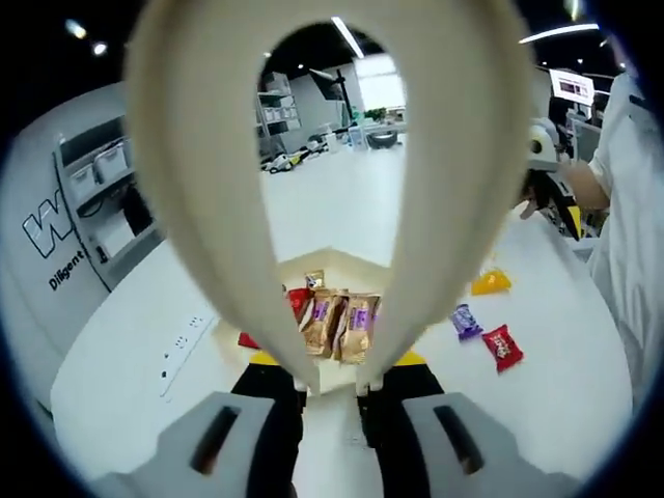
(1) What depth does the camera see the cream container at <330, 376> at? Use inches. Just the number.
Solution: 6.8
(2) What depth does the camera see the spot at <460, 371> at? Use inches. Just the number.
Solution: 5.8
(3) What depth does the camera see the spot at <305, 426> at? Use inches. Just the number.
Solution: 5.4
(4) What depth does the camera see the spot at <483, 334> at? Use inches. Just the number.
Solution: 6.6
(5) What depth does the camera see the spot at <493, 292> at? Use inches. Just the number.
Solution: 8.1
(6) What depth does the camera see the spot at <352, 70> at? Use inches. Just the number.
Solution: 139.6
